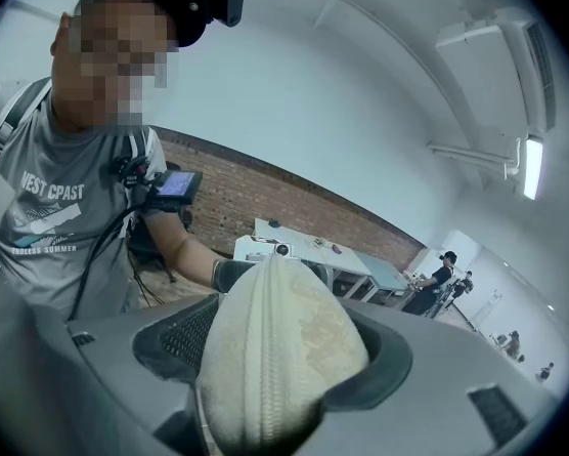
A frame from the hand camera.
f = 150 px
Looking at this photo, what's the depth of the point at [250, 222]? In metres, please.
2.14 metres
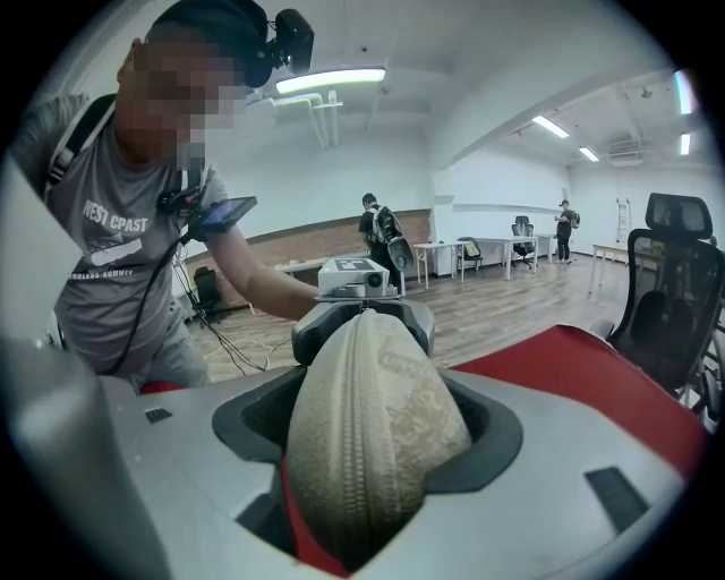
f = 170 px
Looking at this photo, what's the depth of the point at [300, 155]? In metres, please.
2.85 metres
